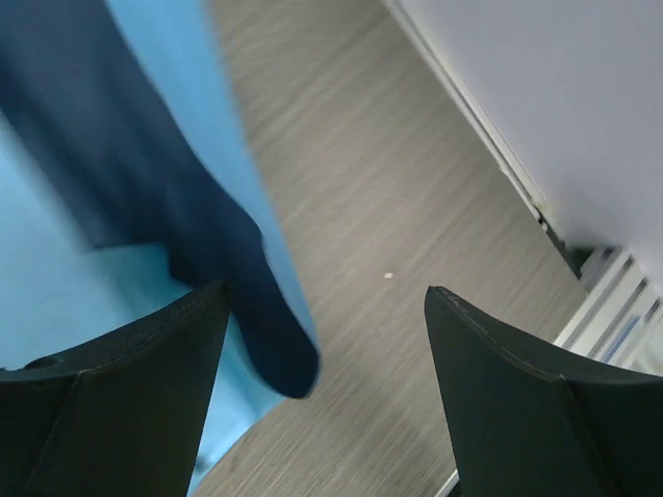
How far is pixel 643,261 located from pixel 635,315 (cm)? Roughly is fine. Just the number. 5
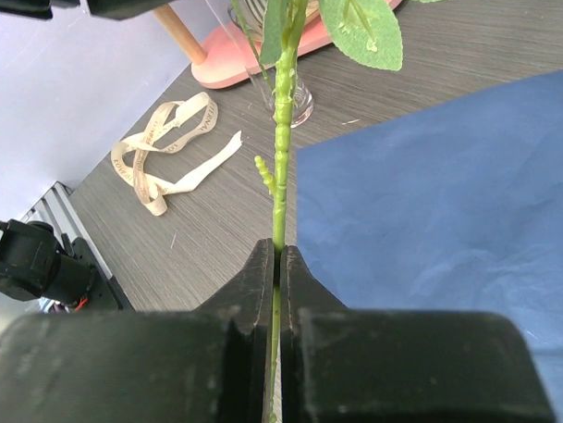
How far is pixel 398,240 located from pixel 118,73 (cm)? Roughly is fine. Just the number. 64
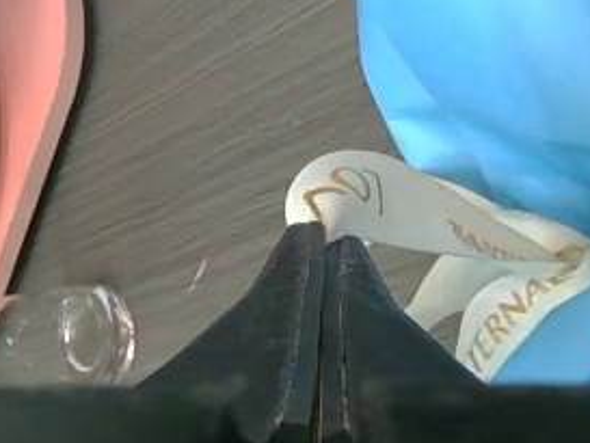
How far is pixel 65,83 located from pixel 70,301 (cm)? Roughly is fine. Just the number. 14
